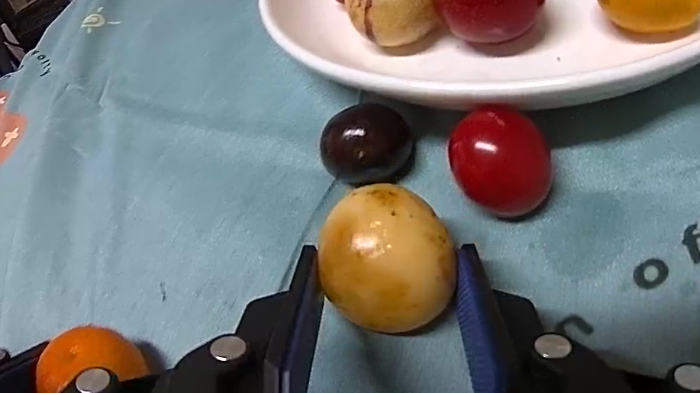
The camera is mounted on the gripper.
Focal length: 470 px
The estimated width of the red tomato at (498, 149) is 2.7 cm.
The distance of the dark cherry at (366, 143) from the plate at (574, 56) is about 8.2 cm.
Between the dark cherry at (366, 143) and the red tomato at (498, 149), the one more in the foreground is the red tomato.
